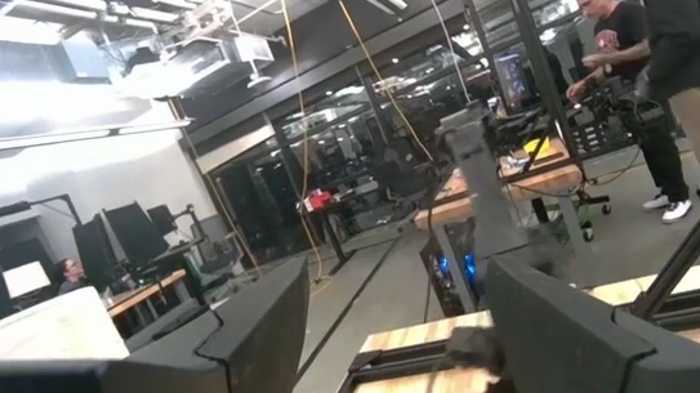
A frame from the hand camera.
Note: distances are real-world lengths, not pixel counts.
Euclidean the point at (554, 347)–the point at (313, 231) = 5.30m
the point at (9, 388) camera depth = 0.04m
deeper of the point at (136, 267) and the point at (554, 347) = the point at (136, 267)
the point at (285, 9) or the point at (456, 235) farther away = the point at (285, 9)
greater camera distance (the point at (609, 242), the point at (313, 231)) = the point at (313, 231)
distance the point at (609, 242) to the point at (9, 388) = 3.25m
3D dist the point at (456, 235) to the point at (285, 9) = 3.89m
